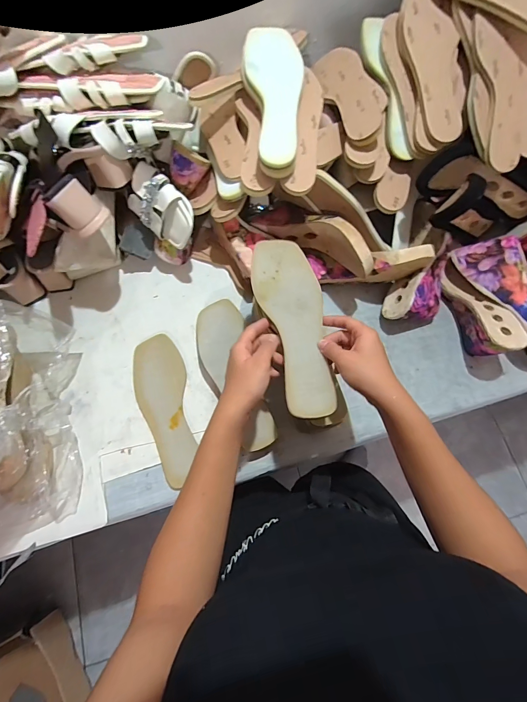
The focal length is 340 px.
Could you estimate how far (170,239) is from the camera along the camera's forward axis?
55.9 centimetres

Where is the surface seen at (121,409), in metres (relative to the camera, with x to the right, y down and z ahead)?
(-0.230, 0.094, 0.544)

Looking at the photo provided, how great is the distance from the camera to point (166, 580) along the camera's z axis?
0.305m

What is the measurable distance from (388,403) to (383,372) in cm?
3.4

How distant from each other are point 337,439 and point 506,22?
2.136 ft

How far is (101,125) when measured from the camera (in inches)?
17.86

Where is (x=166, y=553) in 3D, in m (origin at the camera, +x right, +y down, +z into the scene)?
(-0.091, 0.190, 0.316)

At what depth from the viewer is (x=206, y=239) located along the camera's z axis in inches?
25.23

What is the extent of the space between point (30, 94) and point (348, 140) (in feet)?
1.553

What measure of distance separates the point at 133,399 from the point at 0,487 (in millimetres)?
196

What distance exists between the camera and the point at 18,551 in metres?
0.474

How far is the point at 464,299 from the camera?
583mm

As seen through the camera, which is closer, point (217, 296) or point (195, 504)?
point (195, 504)

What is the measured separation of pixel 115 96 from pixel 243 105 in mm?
186

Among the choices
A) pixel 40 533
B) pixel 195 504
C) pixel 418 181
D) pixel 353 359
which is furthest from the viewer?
pixel 418 181

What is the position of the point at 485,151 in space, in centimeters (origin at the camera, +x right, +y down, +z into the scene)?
(33.1, -29.7, 50.2)

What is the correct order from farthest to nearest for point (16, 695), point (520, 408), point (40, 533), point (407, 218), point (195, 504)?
point (520, 408), point (16, 695), point (407, 218), point (40, 533), point (195, 504)

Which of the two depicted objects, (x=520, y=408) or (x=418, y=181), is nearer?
(x=418, y=181)

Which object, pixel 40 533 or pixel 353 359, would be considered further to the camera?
pixel 40 533

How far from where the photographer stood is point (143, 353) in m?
0.554

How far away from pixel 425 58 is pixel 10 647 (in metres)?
1.819

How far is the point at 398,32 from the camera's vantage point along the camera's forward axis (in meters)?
0.519

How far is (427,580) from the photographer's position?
10.19 inches
